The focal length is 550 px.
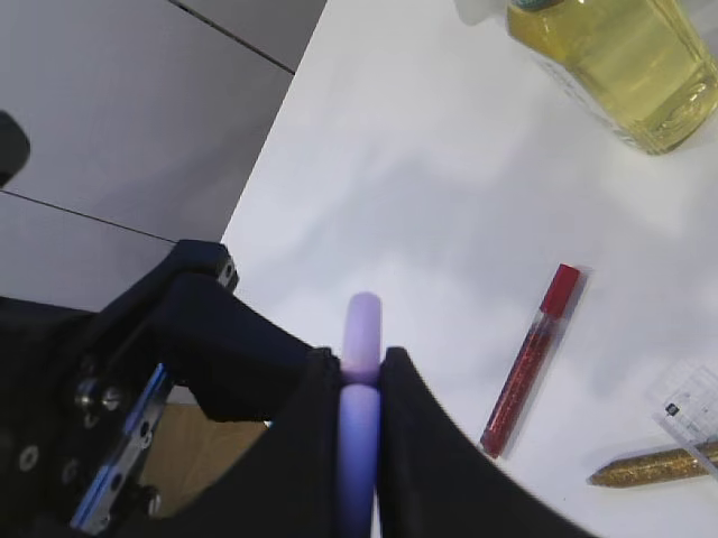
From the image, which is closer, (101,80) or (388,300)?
(388,300)

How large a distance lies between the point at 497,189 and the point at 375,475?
360 millimetres

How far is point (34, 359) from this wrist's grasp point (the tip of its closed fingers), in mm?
95

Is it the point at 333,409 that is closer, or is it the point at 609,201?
the point at 333,409

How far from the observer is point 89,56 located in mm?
942

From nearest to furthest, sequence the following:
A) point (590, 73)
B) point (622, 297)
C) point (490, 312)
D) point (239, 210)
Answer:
1. point (590, 73)
2. point (622, 297)
3. point (490, 312)
4. point (239, 210)

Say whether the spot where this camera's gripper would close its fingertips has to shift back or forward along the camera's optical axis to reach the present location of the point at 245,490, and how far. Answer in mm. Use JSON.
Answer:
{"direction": "back", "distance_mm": 52}

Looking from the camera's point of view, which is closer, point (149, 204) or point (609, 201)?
point (609, 201)

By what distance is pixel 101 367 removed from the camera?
161 mm

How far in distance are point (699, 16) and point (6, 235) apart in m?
1.07

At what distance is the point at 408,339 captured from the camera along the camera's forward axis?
45.0 cm

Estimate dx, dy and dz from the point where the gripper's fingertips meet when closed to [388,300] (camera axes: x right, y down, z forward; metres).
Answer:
(0.025, 0.021, 0.358)

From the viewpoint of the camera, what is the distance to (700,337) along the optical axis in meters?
0.30

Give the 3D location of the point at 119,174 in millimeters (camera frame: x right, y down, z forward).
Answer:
(-458, -140, 1049)

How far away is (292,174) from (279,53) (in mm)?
563

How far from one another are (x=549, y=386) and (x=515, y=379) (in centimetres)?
2.1

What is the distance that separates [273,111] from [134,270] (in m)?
0.44

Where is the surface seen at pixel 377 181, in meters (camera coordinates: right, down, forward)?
(0.016, -0.066, 0.537)

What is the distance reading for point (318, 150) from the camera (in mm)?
631

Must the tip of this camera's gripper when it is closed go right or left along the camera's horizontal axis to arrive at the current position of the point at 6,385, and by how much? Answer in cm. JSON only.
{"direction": "left", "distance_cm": 9.1}

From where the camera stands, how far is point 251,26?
107.2cm

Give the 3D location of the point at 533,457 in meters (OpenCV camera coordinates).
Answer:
(0.108, 0.131, 0.347)

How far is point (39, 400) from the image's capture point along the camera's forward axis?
151 millimetres

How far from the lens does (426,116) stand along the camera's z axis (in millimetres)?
509

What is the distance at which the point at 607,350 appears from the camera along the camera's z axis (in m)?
0.33

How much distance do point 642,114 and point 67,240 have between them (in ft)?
3.38

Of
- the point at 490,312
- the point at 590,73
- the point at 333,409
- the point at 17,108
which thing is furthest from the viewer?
the point at 17,108
